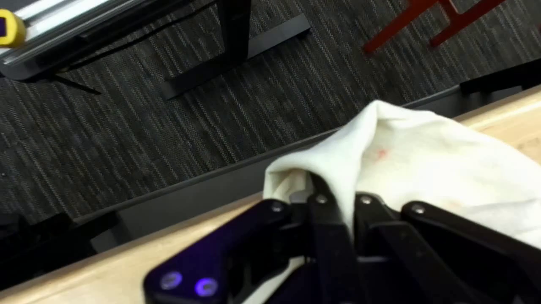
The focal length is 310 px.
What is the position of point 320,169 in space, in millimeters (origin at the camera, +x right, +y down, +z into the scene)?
(22, 8, 138)

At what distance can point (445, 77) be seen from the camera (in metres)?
1.218

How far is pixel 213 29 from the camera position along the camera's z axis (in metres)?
1.136

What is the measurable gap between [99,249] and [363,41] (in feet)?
4.084

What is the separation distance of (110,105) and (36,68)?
0.914 metres

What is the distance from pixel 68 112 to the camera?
111.0cm

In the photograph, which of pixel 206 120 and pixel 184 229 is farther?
pixel 206 120

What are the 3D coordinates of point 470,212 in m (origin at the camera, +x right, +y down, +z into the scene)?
(0.114, 0.034, 0.177)

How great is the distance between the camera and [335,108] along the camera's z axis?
1180 millimetres

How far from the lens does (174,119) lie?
1134 millimetres

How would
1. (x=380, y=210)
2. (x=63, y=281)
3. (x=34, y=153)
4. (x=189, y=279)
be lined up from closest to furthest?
1. (x=189, y=279)
2. (x=380, y=210)
3. (x=63, y=281)
4. (x=34, y=153)

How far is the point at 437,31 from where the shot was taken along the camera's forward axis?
3.991ft

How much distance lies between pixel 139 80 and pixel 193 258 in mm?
1161

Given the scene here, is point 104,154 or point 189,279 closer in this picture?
point 189,279

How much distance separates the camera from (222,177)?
1.146 m

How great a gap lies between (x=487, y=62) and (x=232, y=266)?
1489 mm

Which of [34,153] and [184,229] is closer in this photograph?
[184,229]

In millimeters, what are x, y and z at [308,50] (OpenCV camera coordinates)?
(143, -384, 1168)

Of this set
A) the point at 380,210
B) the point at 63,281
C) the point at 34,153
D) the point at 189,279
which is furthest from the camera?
the point at 34,153

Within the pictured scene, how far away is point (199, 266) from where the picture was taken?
88 millimetres

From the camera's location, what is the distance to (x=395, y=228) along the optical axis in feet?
0.328

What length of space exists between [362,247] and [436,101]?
1259mm

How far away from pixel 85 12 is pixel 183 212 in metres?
0.959
